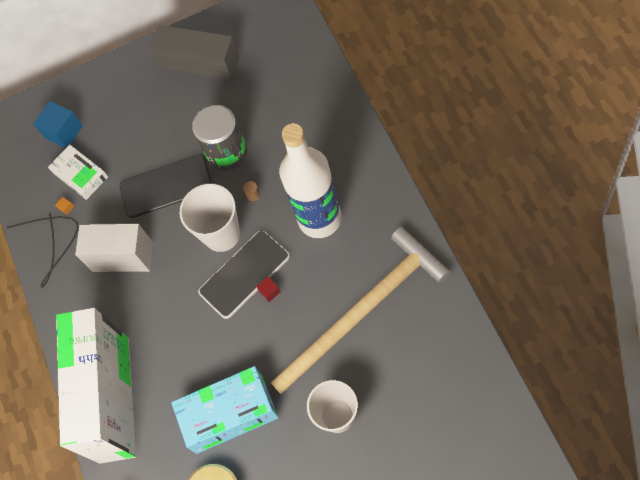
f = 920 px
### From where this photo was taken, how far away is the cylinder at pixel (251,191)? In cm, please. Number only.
159

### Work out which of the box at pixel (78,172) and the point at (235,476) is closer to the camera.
point at (235,476)

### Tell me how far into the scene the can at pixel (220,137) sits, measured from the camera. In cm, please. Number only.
154

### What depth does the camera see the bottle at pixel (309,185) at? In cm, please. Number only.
139

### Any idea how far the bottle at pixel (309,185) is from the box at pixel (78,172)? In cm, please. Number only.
49

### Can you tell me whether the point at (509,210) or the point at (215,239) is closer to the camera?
point at (215,239)

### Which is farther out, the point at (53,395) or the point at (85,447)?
point at (53,395)

